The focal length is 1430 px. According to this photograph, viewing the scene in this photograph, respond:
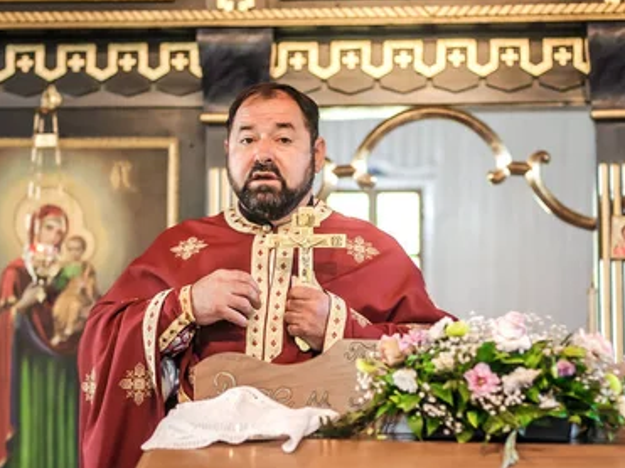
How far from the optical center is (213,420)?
3099 millimetres

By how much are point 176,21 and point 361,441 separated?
4717mm

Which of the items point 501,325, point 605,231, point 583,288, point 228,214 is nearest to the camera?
point 501,325

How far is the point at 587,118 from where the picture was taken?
11997mm

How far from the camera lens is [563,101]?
740 centimetres

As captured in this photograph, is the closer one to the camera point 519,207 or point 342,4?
point 342,4

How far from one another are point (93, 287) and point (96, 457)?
3.50m

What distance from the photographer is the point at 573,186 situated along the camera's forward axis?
37.9ft

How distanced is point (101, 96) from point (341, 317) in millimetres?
3739

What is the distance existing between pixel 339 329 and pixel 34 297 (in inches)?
146

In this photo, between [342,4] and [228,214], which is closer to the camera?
[228,214]

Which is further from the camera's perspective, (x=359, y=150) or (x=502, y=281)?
(x=502, y=281)

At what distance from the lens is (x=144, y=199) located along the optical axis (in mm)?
7532

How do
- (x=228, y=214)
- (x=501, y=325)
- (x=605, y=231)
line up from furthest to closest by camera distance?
1. (x=605, y=231)
2. (x=228, y=214)
3. (x=501, y=325)

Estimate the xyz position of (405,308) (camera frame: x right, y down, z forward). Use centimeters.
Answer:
(29, 24, 451)

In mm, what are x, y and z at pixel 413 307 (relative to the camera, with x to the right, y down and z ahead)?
(319, 231, 4511)

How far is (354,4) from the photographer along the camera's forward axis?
296 inches

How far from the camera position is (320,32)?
744cm

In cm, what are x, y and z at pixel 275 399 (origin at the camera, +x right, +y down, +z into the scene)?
(-9, 40, 344)

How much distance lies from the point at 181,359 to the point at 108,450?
14.6 inches

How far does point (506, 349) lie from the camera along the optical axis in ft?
10.6

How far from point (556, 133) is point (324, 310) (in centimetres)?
777

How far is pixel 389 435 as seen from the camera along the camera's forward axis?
3225 mm
